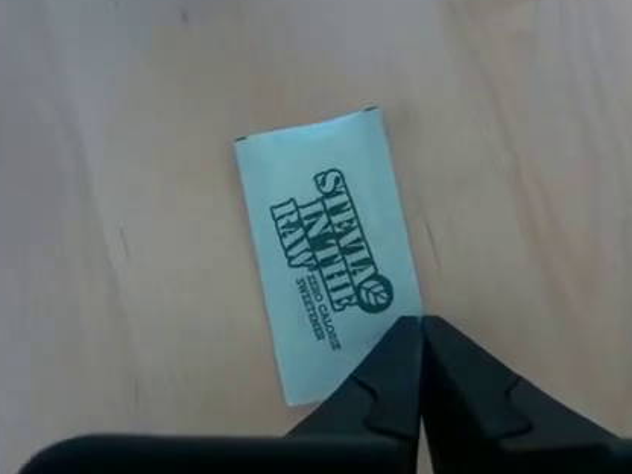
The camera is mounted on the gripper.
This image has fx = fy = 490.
how far is it pixel (260, 257) to pixel (535, 84)
Answer in mm. Answer in JSON.
Answer:
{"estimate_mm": 65}
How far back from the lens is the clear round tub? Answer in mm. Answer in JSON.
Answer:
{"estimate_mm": null}
Can you see a Stevia sachet? Answer in JSON.
Answer:
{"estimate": true}
